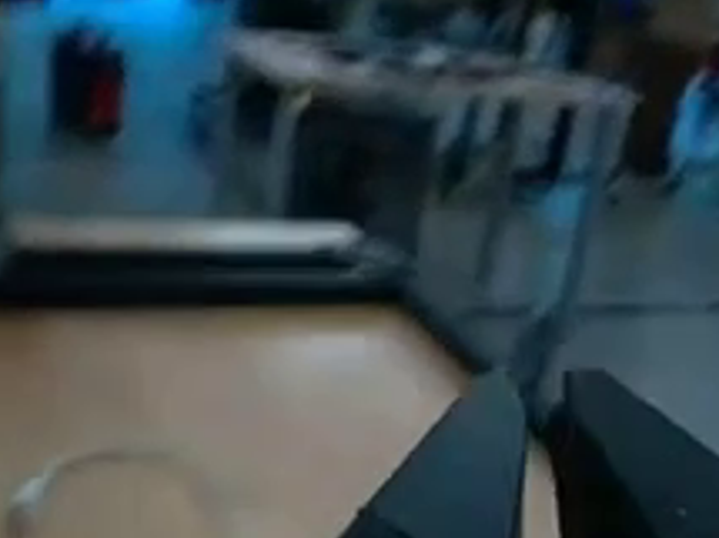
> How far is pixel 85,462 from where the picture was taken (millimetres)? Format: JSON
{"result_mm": 561}
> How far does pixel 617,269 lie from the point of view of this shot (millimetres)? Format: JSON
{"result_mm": 3887}
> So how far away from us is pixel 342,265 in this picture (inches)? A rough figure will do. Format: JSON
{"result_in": 33}
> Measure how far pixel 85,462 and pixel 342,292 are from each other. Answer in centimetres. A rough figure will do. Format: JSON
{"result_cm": 29}
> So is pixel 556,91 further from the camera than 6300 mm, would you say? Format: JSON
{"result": false}
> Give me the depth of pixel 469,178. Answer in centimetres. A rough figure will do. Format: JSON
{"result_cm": 426}
